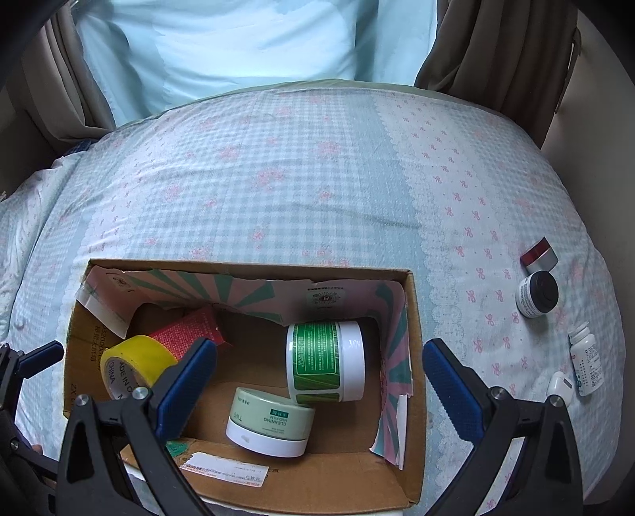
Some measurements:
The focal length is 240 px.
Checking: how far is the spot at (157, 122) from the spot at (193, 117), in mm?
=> 137 mm
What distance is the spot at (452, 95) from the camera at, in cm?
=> That's 50.1 cm.
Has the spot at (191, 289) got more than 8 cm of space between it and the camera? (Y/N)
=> Y.
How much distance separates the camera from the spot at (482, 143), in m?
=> Maybe 0.371 m.
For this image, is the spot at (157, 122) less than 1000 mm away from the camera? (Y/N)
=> Y.
